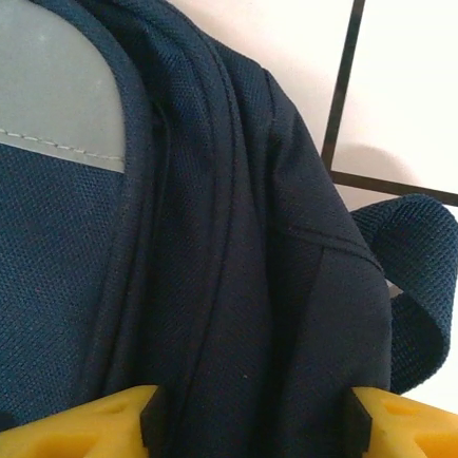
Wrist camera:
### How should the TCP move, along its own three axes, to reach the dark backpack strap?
right 0.039 m, up 0.022 m and forward 0.017 m

